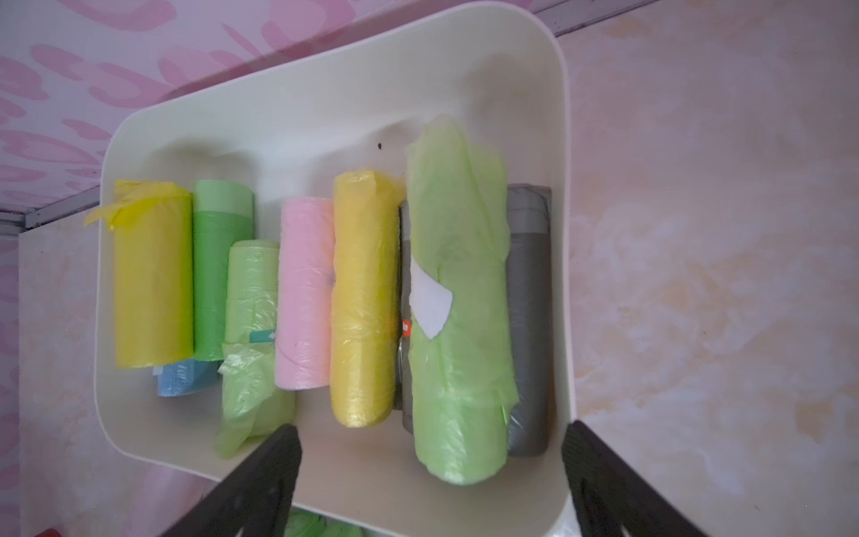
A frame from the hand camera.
Q: Along the viewing direction, how far away is the storage box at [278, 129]?
A: The distance from the camera to the storage box is 24.9 cm.
Q: left/right distance from the fingertips to the storage box
A: Seen from the wrist camera, the storage box is offset from the fingertips by 12.4 cm to the left.
Q: In the end effector frame, what up/down move lines me up with the storage box?
A: In the tool frame, the up-or-down offset from the tool line to the storage box is 7.3 cm up.
Q: how far forward must the claw go to be level with the light green roll at [463, 381]
A: Moving straight along its axis, the tool tip reaches the level of the light green roll at [463, 381] after 4.1 cm.
Q: How far should you strafe to line up with the light green roll at [463, 381]?
A: To line the gripper up with the light green roll at [463, 381], it needs to move 1.7 cm to the right.
